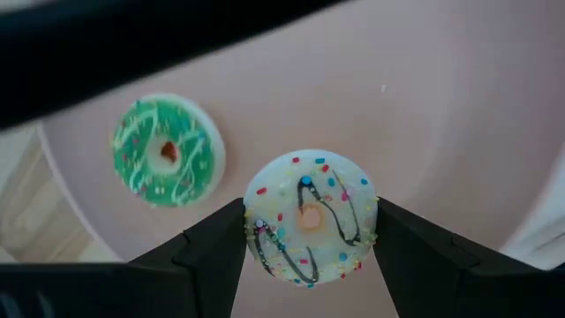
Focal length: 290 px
Which way would a fan aimed from the tiny cream donut seen at 311,199 at the small green donut seen at 168,144 push the air, left or right as seen by the camera?
Answer:
left
A gripper sweeps horizontally across the image from the left edge to the right edge. Which does it pass first, the tiny cream donut seen at 311,199 or the small green donut seen at 168,144?
Answer:
the small green donut
